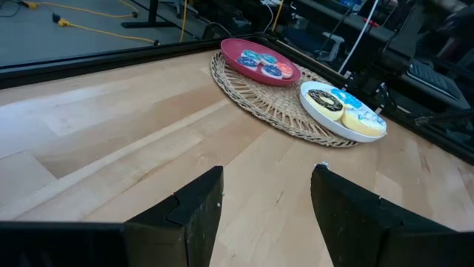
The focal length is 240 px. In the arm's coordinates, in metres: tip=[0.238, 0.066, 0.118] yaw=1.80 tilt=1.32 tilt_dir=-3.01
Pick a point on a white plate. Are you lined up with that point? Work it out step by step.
White plate: at (333, 125)
Where the gripper would land if it went straight down: below the picture
Offset right in the picture: about 0.209 m
Offset up in the picture: about 0.291 m
Picture right, in the arm's axes = (cos(yaw), sin(yaw)) = (cos(1.80), sin(1.80)) = (-0.227, 0.974)
Picture up, in the arm's axes = (-sin(yaw), cos(yaw)) = (-0.974, -0.227)
Move = offset right * picture right + offset up * picture up = 0.209 * (-0.227, 0.974) + 0.291 * (-0.974, -0.227) = (-0.331, 0.138) m
Target = tip + move = (0.238, 0.066) + (-0.331, 0.138) = (-0.093, 0.204) m
Distance to move = sqrt((-0.331)^2 + 0.138^2) = 0.359 m
Lined up (within 0.02 m)? 0.359 >= 0.02, so no
